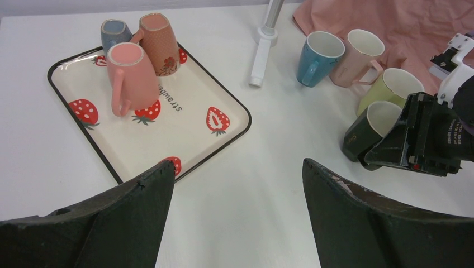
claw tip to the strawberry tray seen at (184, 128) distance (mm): 326
